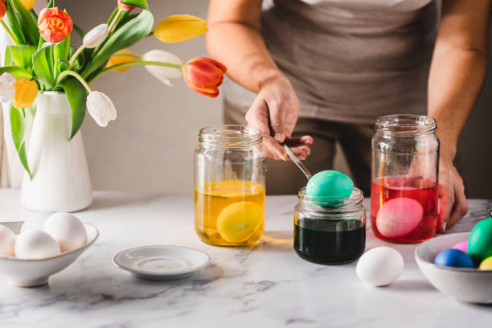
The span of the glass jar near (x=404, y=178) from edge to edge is 8 cm.
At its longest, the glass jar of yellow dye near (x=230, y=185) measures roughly 15 cm.
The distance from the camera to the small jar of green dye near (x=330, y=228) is 98 cm.
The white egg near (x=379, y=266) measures 4 cm across.
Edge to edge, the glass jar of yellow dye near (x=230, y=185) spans 9 cm.
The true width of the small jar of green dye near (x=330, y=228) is 8 cm.
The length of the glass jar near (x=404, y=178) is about 16 cm.
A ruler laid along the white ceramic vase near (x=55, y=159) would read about 16 cm.
